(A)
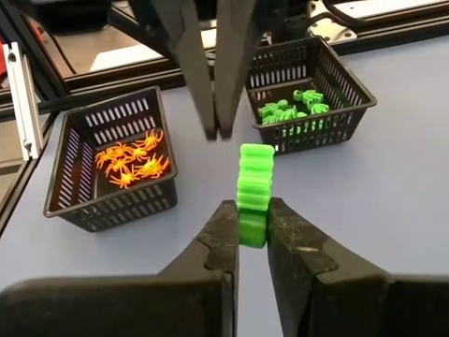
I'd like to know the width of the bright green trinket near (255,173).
0.4 inches.

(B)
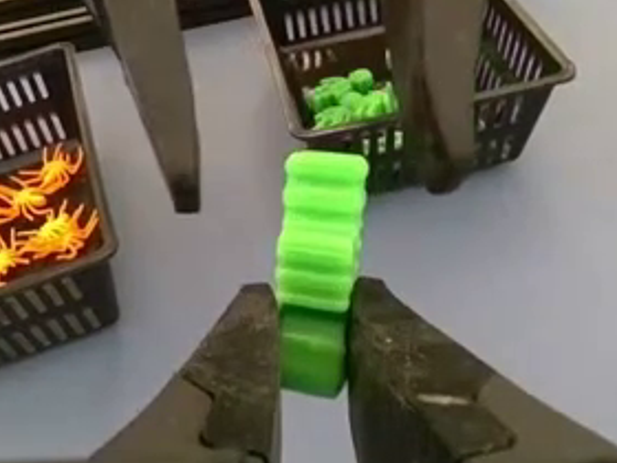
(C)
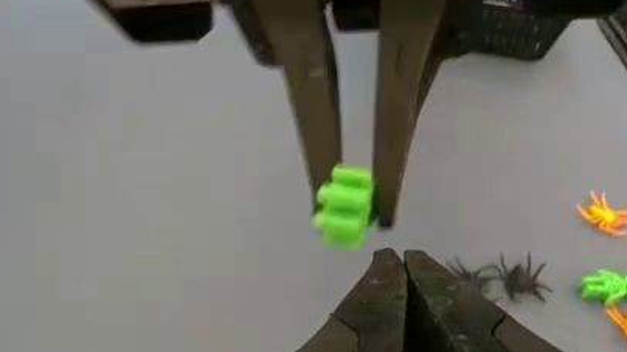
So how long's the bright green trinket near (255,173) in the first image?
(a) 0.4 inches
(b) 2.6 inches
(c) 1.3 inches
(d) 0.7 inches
(c)

